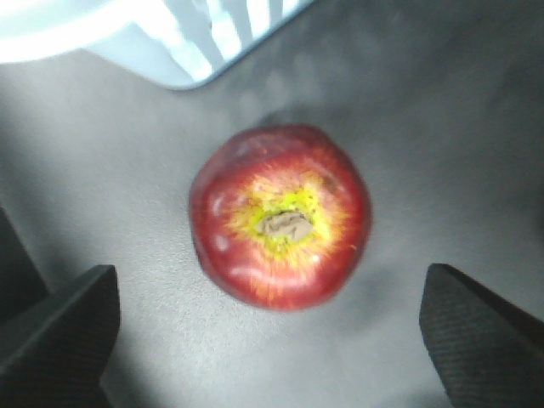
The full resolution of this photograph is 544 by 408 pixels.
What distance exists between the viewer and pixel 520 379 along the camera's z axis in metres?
0.079

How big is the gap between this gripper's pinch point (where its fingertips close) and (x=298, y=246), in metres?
0.018

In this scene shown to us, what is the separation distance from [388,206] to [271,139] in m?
0.095

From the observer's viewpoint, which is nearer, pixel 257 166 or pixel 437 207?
pixel 257 166

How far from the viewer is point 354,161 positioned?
0.213 m

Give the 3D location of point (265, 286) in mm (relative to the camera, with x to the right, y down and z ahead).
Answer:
(-2, 30, 133)

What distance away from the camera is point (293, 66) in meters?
0.213

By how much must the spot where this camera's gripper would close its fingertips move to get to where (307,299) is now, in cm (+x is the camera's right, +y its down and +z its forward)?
(1.1, 0.4, 1.3)

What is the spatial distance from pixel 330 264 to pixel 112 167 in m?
0.136

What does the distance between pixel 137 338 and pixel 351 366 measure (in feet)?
0.359

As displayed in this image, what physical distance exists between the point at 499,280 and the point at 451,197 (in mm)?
47

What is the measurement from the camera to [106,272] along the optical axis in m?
0.110

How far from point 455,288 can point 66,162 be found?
192 mm

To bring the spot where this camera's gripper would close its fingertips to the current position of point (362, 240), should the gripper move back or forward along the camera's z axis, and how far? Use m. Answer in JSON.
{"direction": "forward", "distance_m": 0.019}

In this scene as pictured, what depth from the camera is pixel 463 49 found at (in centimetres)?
21.2

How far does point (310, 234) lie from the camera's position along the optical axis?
130 mm

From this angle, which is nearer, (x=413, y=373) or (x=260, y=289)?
(x=260, y=289)

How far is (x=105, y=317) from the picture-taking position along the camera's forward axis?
110 mm

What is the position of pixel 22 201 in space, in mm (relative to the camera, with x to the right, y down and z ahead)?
(-128, 6, 218)

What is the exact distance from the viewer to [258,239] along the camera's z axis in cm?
13.1

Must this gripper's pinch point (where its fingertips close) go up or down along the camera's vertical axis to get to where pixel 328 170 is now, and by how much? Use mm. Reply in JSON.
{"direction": "up", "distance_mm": 36}

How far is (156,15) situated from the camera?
11.7 cm

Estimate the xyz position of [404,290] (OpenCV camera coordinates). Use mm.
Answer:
(66, 50, 212)

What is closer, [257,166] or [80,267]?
[257,166]

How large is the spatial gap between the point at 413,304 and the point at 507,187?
0.245ft
